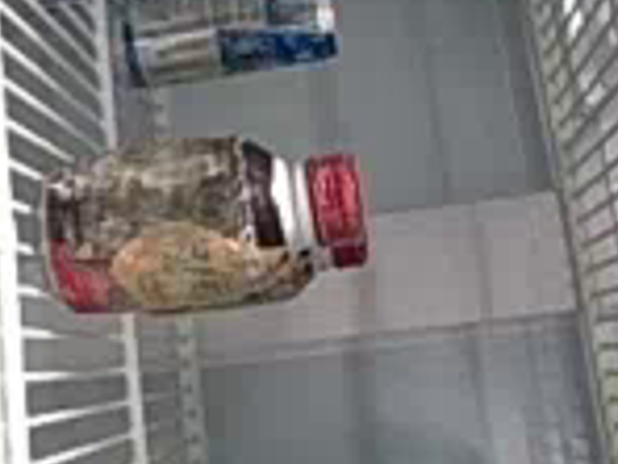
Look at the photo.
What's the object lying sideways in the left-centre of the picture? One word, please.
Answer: Bottle
How far away from the viewer does the point at column 561, row 73 sit in inches?
Answer: 25.4in.
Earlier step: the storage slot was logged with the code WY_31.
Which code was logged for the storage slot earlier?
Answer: WY_31
how far away is the point at column 390, row 127 from the camera in this shot
Measure in inches.
Answer: 26.8in.
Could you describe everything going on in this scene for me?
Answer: A bottle with a red cap and a dark, patterned label appears sideways, with its cap pointing right. Above it is part of a blue and white item cut off by the top edge. White wire grids run along both sides, with a grey, panelled surface behind.
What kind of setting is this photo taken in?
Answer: Between white wire racks or basket sides
Which of the point at column 448, row 127 and the red-capped bottle at column 169, row 223 is at the front, depth-wise?
Answer: The red-capped bottle at column 169, row 223.
What's the range from the camera to the point at column 519, row 290 in inches?
Answer: 25.4in.
